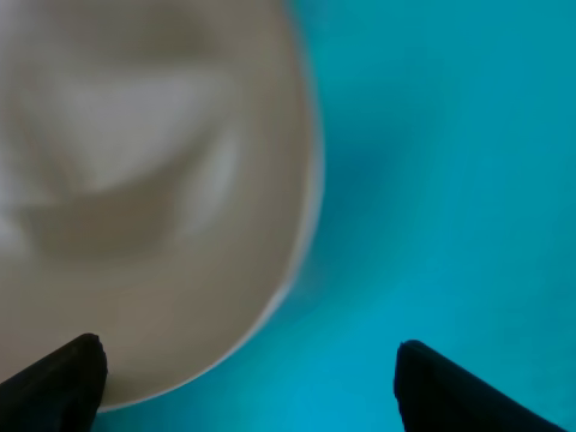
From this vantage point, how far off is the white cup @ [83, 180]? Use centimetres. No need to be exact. 11
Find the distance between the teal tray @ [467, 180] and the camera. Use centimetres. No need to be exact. 13
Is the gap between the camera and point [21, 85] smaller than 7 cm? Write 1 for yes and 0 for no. 0
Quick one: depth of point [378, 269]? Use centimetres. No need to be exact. 14
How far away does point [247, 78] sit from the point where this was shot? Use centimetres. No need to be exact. 11
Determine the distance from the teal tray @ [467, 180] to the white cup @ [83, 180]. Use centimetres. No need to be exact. 12
